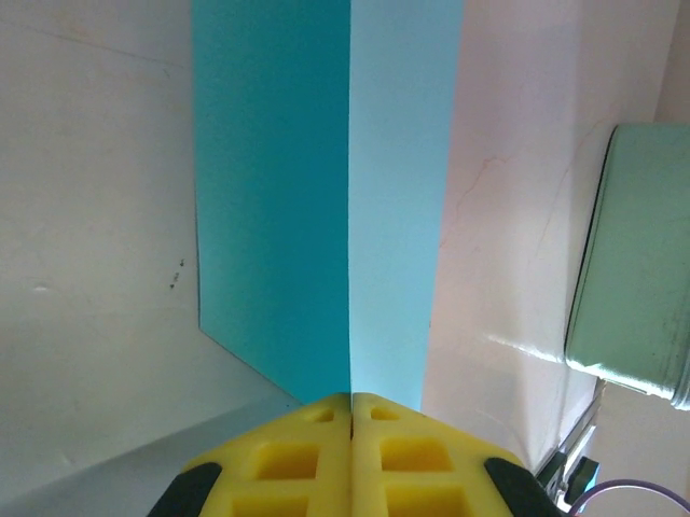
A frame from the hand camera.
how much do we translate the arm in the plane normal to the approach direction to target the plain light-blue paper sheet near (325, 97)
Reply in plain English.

Slide 5 millimetres left and 65 millimetres up.

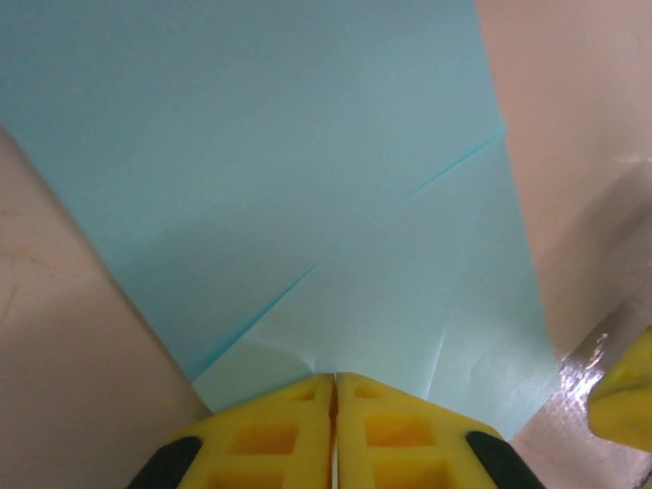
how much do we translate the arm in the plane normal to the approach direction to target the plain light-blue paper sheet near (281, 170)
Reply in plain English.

Slide 11 millimetres left and 50 millimetres up.

